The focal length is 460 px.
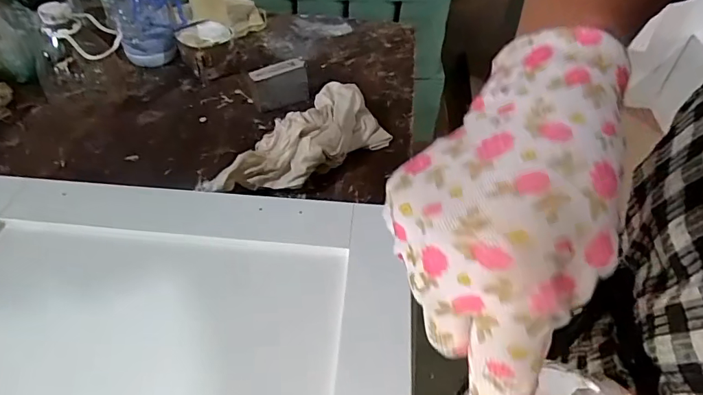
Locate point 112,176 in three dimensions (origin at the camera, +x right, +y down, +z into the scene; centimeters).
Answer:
(-25.2, -2.2, 48.5)

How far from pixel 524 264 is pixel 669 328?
120mm

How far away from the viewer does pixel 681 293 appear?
0.197 metres

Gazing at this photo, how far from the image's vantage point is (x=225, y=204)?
35.8 cm

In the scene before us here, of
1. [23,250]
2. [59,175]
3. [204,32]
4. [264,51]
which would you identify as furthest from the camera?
[264,51]

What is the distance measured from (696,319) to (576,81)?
0.113m

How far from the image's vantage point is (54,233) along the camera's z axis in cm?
33.6

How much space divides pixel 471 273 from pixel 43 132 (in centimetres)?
54.3

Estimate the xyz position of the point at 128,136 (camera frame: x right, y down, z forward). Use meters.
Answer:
(-0.254, -0.070, 0.524)

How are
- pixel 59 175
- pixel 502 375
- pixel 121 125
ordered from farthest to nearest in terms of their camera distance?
pixel 121 125 > pixel 59 175 > pixel 502 375

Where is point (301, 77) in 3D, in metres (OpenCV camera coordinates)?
(-0.061, -0.147, 0.563)

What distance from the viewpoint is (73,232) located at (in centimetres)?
33.7

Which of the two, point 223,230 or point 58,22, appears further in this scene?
point 58,22

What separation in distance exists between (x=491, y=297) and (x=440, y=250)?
0.86 inches

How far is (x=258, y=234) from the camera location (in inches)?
13.37

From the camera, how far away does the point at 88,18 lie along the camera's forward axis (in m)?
0.525

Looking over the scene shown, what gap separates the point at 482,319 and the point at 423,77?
1321 millimetres

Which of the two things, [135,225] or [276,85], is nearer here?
[135,225]

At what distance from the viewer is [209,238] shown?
1.103ft

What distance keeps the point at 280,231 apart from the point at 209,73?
13.62 inches

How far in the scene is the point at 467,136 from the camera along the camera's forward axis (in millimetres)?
175

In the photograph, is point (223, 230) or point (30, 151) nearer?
point (223, 230)

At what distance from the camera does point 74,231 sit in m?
0.337
